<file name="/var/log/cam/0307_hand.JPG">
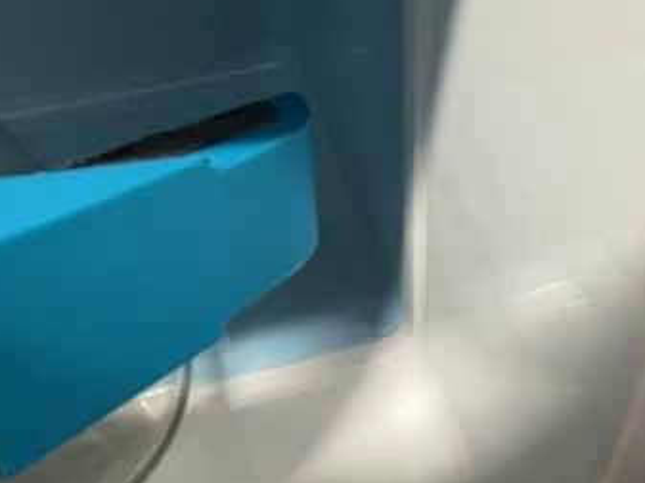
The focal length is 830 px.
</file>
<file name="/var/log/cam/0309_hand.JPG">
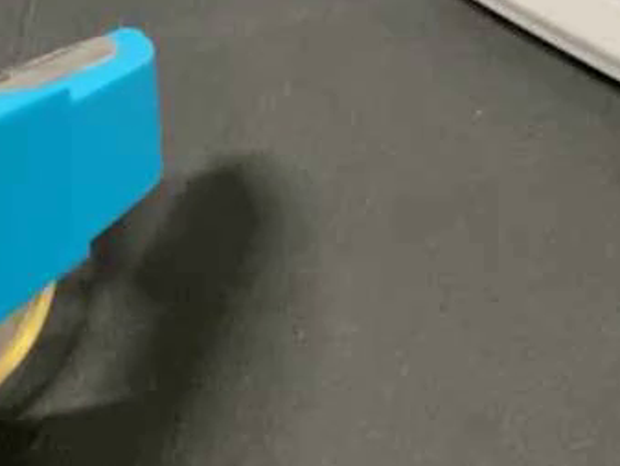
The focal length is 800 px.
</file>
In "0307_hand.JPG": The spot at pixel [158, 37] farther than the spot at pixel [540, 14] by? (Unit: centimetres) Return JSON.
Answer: {"answer_cm": 17.9}
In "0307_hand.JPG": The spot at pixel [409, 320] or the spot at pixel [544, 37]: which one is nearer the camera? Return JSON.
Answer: {"answer": "spot at pixel [544, 37]"}
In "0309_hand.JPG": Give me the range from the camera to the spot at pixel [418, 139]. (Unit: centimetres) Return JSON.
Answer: {"answer_cm": 22.1}
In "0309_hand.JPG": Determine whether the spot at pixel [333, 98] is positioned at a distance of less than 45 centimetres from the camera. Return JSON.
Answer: {"answer": true}
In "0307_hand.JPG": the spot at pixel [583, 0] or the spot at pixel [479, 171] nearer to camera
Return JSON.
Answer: {"answer": "spot at pixel [583, 0]"}
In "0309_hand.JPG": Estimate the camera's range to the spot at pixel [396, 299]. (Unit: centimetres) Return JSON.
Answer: {"answer_cm": 18.8}
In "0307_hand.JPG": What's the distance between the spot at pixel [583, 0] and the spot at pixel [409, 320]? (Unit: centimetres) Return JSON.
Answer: {"answer_cm": 12.9}
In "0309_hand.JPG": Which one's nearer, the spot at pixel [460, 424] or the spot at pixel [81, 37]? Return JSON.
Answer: {"answer": "spot at pixel [460, 424]"}
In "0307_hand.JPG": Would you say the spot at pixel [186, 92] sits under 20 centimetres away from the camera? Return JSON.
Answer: {"answer": false}
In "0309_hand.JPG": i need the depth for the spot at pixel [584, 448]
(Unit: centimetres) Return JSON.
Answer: {"answer_cm": 16.4}
